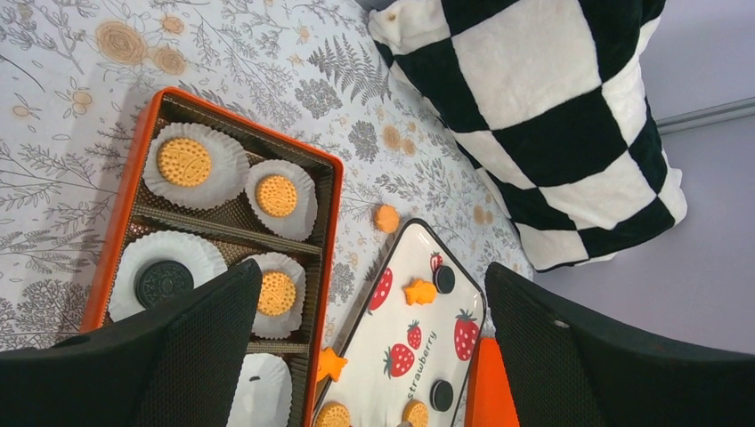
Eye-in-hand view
The side of the image the tray at 145,213 must move toward to reach the orange fish-shaped cracker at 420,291 is the right.
toward the orange fish-shaped cracker, the camera-relative depth direction for the tray at 145,213: farther
The orange fish-shaped cracker is the target; the vertical direction the tray at 145,213 needs to travel in the image is down.
